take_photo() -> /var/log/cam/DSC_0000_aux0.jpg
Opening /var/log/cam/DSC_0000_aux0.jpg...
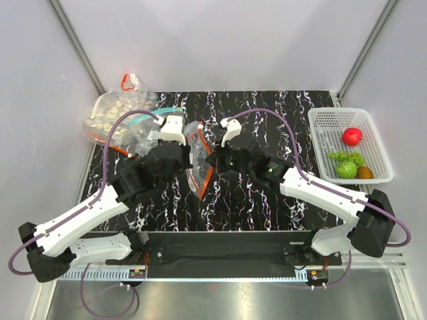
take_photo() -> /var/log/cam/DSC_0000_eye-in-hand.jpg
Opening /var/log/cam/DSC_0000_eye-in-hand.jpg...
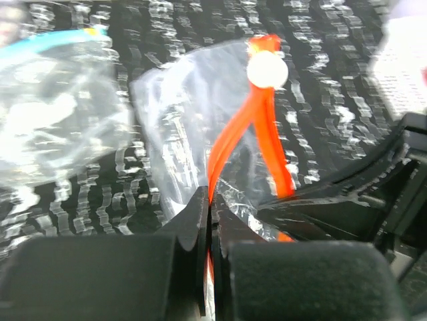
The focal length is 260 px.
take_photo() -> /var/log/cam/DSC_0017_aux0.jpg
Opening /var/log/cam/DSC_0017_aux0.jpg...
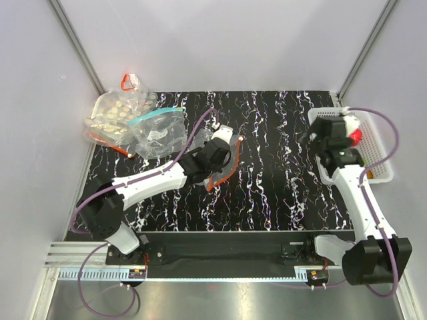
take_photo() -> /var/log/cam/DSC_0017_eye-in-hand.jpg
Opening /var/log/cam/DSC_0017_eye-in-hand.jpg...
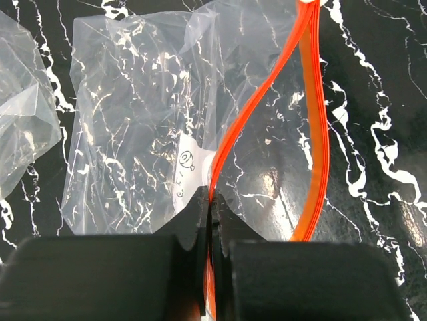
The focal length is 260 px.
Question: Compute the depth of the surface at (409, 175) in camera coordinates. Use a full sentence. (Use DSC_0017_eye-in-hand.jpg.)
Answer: The photo places the surface at (409, 175) at a depth of 25.8 cm.

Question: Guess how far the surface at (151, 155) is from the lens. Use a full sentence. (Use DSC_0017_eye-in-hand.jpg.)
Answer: Looking through the camera, the surface at (151, 155) is about 28.5 cm away.

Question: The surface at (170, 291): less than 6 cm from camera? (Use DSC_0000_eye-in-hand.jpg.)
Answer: Yep

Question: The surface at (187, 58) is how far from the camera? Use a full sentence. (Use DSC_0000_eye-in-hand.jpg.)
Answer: The photo places the surface at (187, 58) at a depth of 53.2 cm.

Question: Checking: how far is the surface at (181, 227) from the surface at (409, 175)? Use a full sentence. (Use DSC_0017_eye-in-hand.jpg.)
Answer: A string stretched from the surface at (181, 227) to the surface at (409, 175) would measure 26.6 cm.

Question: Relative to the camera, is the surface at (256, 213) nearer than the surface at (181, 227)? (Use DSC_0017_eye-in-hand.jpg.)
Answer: Nope

